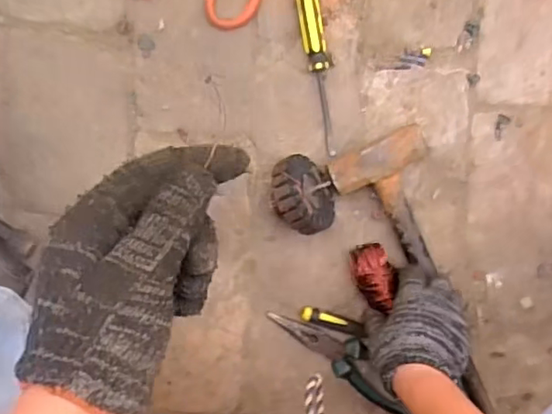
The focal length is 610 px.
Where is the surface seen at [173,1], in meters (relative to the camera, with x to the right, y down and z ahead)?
(-0.101, -0.202, 0.602)

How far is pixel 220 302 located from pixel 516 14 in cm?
44.0

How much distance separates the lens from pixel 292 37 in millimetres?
619

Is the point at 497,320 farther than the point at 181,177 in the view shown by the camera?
Yes

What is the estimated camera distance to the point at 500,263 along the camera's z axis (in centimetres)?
66.1

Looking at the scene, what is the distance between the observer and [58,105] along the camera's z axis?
23.63 inches

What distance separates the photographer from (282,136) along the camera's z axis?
630 mm

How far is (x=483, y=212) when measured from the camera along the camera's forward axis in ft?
2.148

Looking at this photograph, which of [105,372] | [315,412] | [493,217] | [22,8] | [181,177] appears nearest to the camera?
[105,372]

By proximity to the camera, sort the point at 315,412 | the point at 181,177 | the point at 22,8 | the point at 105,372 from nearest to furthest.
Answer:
the point at 105,372
the point at 181,177
the point at 315,412
the point at 22,8

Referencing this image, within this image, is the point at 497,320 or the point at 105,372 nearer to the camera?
the point at 105,372

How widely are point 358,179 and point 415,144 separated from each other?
0.221ft

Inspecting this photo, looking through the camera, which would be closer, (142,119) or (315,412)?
(315,412)

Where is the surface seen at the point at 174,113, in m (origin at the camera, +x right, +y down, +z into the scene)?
(-0.102, -0.094, 0.613)

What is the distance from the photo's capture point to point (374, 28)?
24.81 inches

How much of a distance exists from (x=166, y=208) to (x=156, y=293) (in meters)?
0.038

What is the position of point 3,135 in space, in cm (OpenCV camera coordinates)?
(-26.4, -7.0, 59.6)

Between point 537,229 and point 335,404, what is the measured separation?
293 millimetres

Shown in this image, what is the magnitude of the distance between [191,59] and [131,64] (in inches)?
2.31

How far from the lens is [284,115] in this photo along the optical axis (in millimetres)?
628

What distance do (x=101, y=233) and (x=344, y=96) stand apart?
41.5cm

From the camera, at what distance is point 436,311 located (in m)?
0.544

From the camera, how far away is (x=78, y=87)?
60.1 centimetres
